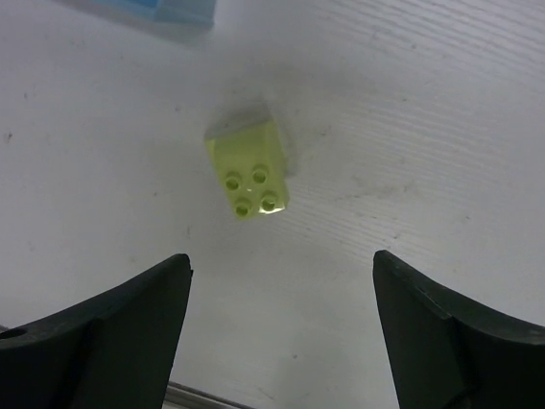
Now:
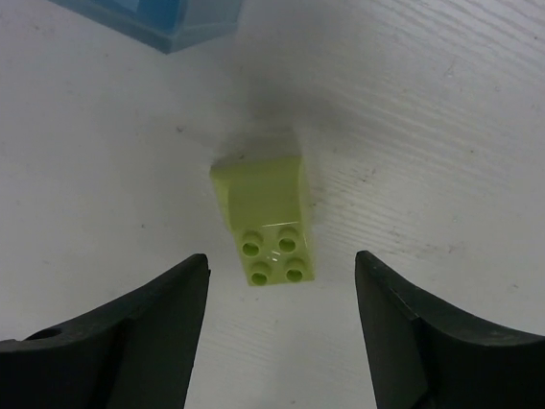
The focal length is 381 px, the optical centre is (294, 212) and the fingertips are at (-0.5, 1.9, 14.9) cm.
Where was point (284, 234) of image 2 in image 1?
[257, 169]
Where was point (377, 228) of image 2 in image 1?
[339, 174]
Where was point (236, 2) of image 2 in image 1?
[208, 3]
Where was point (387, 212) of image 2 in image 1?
[346, 161]
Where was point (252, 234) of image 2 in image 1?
[233, 174]
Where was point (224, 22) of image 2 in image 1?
[201, 16]
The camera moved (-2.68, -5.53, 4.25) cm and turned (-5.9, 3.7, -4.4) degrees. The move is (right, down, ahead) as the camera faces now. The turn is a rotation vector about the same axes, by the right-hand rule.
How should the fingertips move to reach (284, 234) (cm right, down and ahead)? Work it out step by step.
In image 1: (257, 169)
Lens distortion: small
Corrected for the turn = (257, 169) rotated by (5.9, -3.7, 4.4) degrees = (236, 124)
Disparity in y = 124 - 234 = -110 px
Pixels from centre = 124 - 212 = -88 px
Depth = (focal length * move down - pixels from centre * move ahead) / disparity = (381 * (-5.53) - (-88) * 4.25) / (-110) = (-2106.93 - (-374)) / (-110) = -1732.93 / (-110) = 15.8 cm
Right of the camera = (x - centre x) * depth / focal length = (284 - 294) * 15.8 / 381 = -0.4 cm
Down from the camera = (y - centre y) * depth / focal length = (234 - 212) * 15.8 / 381 = 0.9 cm
Offset = (right, down, depth) - fingertips = (-0.4, 0.9, 15.8) - (-0.5, 1.9, 14.9) = (0.1, -1.0, 0.9) cm
Between the fingers? maybe
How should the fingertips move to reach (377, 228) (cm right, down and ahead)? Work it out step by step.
In image 1: (339, 174)
Lens distortion: small
Corrected for the turn = (339, 174) rotated by (5.9, -3.7, 4.4) degrees = (319, 137)
Disparity in y = 137 - 228 = -91 px
Pixels from centre = 137 - 212 = -75 px
Depth = (focal length * move down - pixels from centre * move ahead) / disparity = (381 * (-5.53) - (-75) * 4.25) / (-91) = (-2106.93 - (-318.75)) / (-91) = -1788.18 / (-91) = 19.7 cm
Right of the camera = (x - centre x) * depth / focal length = (377 - 294) * 19.7 / 381 = 4.3 cm
Down from the camera = (y - centre y) * depth / focal length = (228 - 212) * 19.7 / 381 = 0.8 cm
Offset = (right, down, depth) - fingertips = (4.3, 0.8, 19.7) - (-0.5, 1.9, 14.9) = (4.8, -1.1, 4.8) cm
Between the fingers? no
